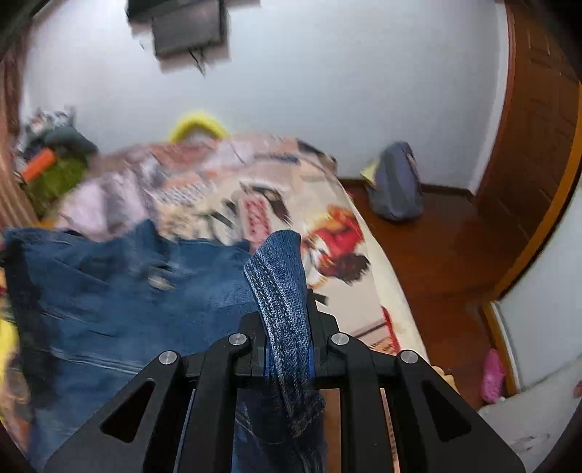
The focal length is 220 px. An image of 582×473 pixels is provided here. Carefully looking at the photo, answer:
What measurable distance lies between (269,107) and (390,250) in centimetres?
99.1

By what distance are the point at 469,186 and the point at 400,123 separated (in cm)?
94.6

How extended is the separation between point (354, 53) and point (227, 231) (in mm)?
1163

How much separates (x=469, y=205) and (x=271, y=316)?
6.613 ft

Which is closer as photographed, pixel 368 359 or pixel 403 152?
pixel 368 359

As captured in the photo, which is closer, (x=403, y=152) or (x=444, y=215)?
(x=403, y=152)

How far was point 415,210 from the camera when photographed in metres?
1.118

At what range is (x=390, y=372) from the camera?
6.0cm

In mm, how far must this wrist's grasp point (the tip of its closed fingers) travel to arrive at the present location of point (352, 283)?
234

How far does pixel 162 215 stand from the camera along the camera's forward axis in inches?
18.03

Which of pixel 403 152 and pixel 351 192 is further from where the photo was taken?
pixel 351 192

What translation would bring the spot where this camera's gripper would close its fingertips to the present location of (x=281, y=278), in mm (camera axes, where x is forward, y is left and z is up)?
(-33, 2, 20)

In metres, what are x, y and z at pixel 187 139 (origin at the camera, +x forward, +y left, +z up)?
(1.149, 0.576, 0.599)

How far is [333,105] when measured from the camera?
106.0cm

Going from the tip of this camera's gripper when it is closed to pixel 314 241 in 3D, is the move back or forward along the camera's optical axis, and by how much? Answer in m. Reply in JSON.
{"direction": "forward", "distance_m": 0.265}

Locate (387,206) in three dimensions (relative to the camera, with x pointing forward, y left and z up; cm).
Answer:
(113.1, -56.6, 18.6)

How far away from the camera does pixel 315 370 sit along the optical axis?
0.064m

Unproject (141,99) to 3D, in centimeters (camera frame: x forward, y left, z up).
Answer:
(93.1, 85.3, 84.2)

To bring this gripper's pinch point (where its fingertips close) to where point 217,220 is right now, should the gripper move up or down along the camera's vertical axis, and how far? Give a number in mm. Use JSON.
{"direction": "up", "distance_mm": 73}

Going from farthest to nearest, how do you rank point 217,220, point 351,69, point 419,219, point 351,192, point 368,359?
point 351,192
point 419,219
point 351,69
point 217,220
point 368,359

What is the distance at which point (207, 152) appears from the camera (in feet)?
1.803

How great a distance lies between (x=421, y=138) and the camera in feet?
3.810

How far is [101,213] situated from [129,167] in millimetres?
152

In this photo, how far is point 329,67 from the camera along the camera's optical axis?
0.904 metres

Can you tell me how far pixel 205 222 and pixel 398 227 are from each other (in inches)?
43.45

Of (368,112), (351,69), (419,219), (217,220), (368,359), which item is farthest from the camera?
(419,219)

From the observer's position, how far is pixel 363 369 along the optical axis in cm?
5.9
